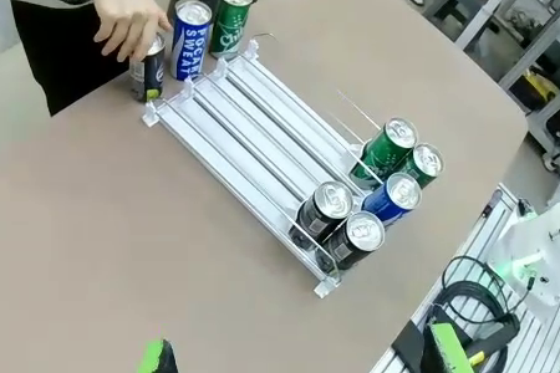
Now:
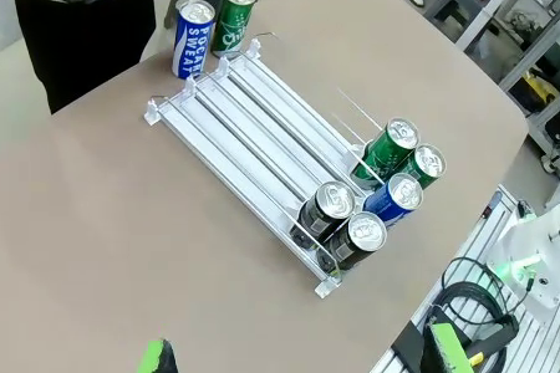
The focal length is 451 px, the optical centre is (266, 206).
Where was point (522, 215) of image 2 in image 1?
[522, 214]
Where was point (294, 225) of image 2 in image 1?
[292, 226]
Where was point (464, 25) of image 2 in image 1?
[464, 23]
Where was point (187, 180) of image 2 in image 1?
[185, 182]
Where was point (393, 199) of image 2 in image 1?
[392, 199]
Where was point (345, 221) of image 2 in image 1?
[343, 221]
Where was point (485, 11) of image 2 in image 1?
[485, 9]
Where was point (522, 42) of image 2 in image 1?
[522, 40]
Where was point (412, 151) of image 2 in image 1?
[410, 150]
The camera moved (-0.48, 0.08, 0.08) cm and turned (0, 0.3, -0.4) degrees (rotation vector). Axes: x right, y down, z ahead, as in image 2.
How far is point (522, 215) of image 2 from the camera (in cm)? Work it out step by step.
Match in image 1: (522, 214)
Lens distortion: too large to triangulate
Depth by eye ~ 98.0 cm
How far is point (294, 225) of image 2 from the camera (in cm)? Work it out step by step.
Match in image 1: (292, 226)
Lens distortion: small
With the camera's turn undone = (292, 226) rotated by (0, -0.3, 0.4) degrees = (289, 226)
Shift in x = 289 - 294 = -5 px, too small to triangulate
Depth by eye ~ 62.0 cm
